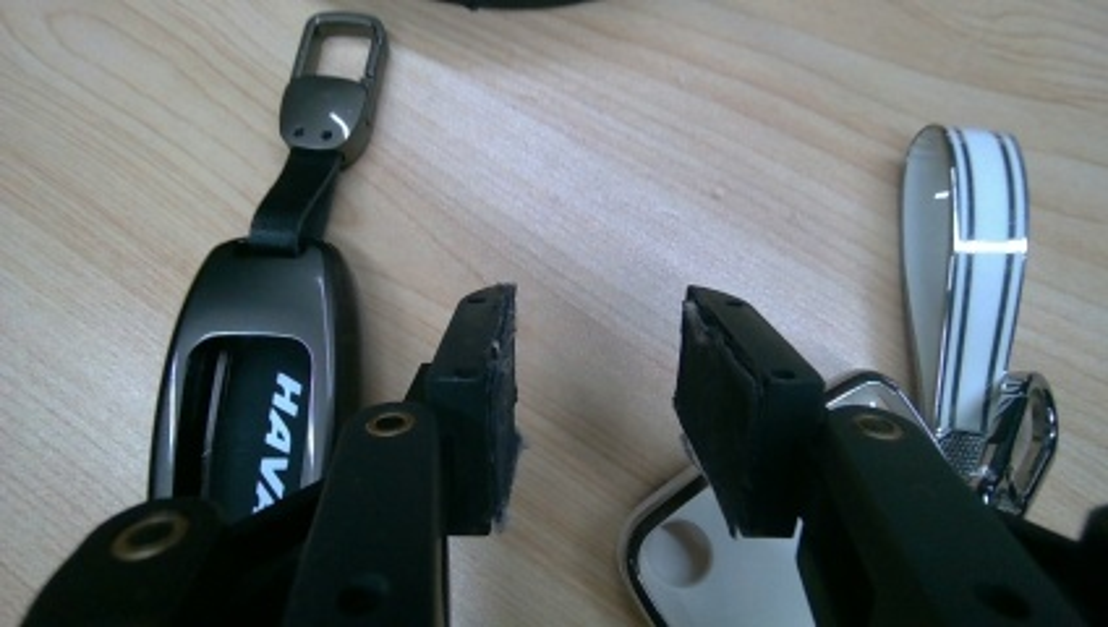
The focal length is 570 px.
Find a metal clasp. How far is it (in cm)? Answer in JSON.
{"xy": [327, 103], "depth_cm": 13.6}
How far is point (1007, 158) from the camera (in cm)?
12.6
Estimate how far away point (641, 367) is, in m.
0.133
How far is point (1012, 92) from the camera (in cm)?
15.3
